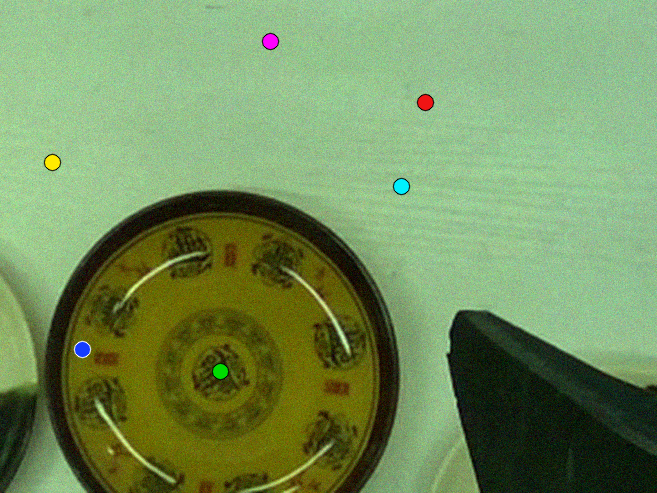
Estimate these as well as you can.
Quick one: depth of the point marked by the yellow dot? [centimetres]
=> 38.7 centimetres
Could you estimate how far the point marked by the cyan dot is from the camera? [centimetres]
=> 37.2 centimetres
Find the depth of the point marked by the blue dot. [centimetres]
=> 36.9 centimetres
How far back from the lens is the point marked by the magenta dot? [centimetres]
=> 38.3 centimetres
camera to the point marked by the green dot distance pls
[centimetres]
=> 36.8 centimetres
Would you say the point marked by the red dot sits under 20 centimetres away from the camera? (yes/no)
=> no
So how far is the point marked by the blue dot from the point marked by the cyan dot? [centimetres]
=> 15.7 centimetres
